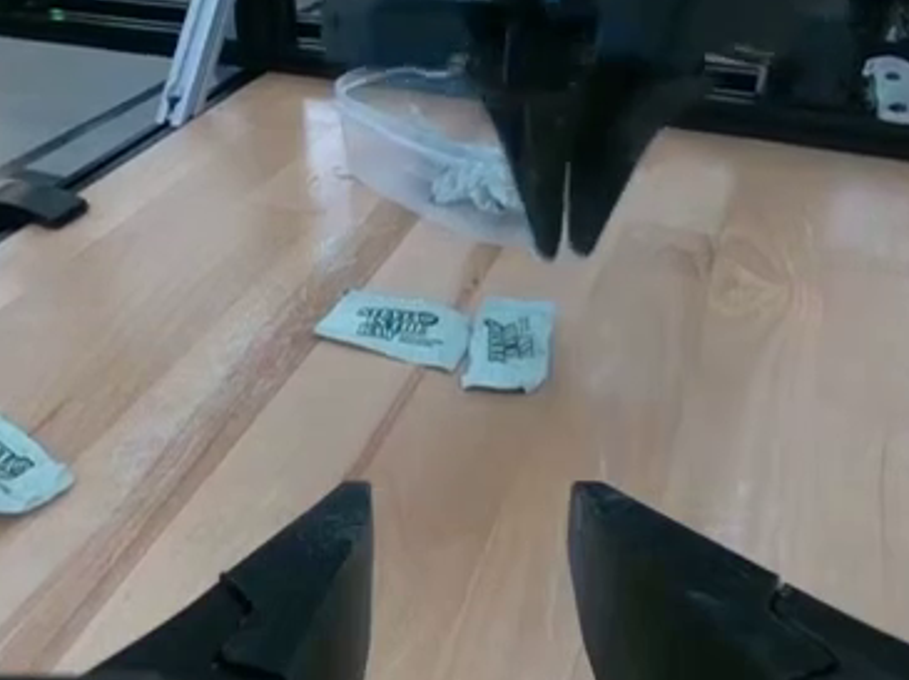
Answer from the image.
The off-center distance of the white sachet at pixel (412, 330) from the gripper centerline is 0.2 cm left.
The depth at the white sachet at pixel (412, 330) is 33.0 cm.
